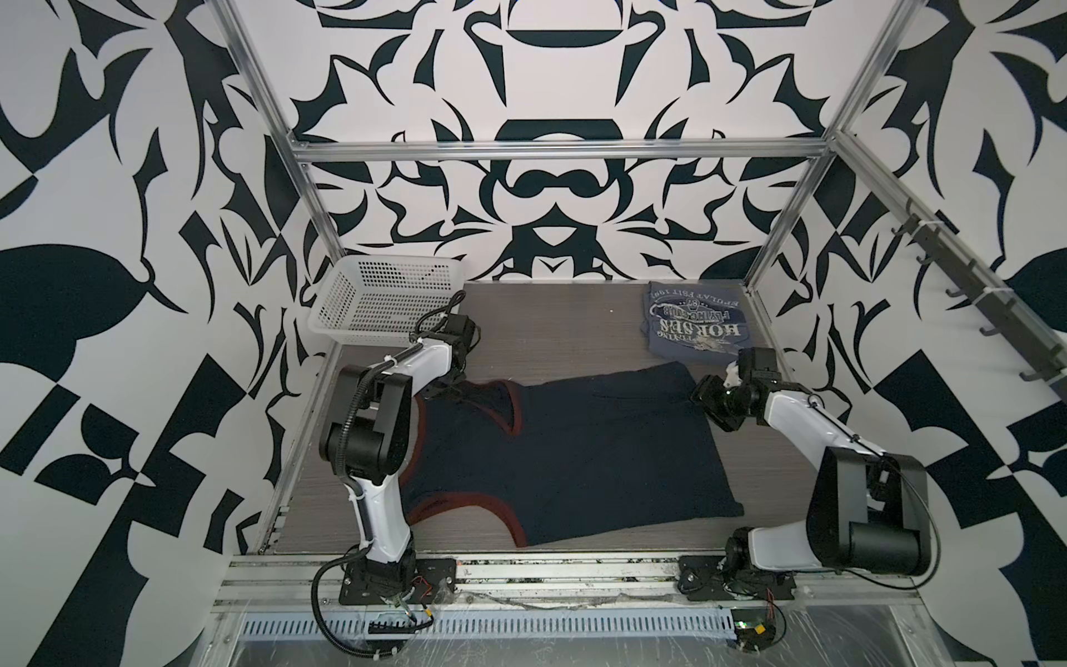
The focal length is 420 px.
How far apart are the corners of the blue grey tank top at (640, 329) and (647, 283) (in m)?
0.165
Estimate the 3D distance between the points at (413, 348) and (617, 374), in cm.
56.0
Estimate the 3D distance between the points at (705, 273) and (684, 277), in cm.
6.0
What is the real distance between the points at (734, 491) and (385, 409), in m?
0.715
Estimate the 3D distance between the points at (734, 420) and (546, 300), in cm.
59.2
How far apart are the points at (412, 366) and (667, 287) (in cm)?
82.8
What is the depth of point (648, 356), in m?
1.066
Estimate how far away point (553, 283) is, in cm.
126.5
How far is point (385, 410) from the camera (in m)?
0.525
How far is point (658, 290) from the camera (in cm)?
116.4
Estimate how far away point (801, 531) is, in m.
0.540
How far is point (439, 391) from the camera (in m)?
0.890
